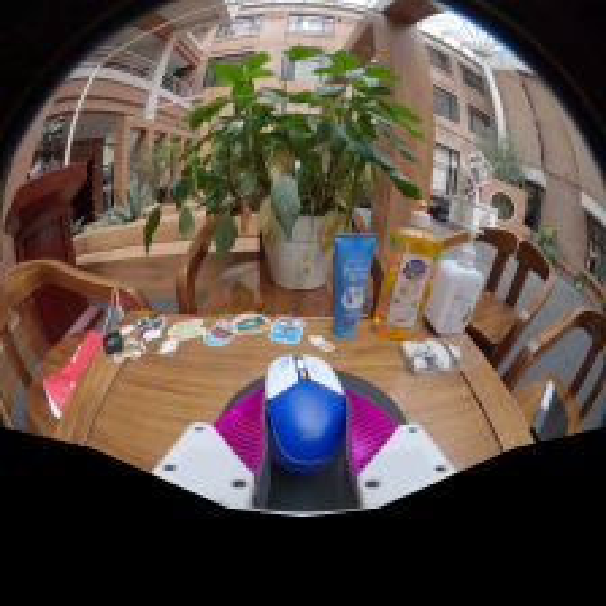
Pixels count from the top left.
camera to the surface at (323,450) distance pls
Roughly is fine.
12 cm
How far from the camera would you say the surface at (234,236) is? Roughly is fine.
63 cm
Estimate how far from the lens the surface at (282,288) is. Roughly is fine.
85 cm
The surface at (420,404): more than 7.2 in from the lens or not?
Yep
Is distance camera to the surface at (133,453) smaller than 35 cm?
Yep
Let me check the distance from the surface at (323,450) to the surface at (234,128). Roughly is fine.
80 cm
